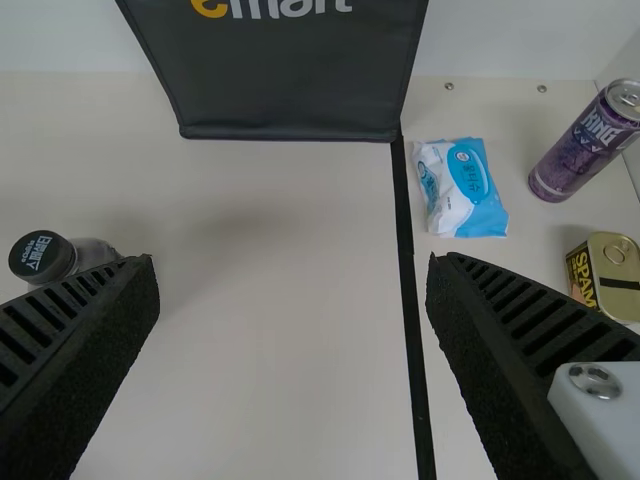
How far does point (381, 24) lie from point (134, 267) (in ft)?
1.221

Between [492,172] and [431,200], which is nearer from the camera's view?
[431,200]

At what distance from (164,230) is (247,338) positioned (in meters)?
0.170

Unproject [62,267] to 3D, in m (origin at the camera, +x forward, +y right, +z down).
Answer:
(0.292, -0.194, 0.021)

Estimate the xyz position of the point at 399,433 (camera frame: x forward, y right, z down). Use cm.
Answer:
(38.8, 7.8, 19.3)

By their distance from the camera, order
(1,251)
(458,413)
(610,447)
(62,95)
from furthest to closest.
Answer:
1. (62,95)
2. (1,251)
3. (458,413)
4. (610,447)

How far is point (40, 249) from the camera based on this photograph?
0.288 m

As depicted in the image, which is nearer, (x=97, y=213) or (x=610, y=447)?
(x=610, y=447)

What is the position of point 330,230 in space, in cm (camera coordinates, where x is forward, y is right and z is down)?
(48.0, 1.2, -1.1)

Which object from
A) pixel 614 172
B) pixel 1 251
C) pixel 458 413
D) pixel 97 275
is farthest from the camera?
pixel 614 172

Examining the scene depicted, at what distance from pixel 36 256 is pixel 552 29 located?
64.4 centimetres

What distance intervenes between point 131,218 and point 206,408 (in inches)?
9.71

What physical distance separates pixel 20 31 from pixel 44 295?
2.075 ft

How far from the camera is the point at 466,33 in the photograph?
20.87 inches

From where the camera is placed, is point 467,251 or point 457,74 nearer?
point 467,251

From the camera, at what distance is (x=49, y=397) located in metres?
0.066

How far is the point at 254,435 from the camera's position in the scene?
38.5 centimetres

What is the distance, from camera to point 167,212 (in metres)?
0.488

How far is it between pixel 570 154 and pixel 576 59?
23.0cm

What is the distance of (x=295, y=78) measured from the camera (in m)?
0.448

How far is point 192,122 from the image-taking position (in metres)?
0.520

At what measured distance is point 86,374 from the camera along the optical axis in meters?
0.077

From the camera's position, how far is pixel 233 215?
1.598ft
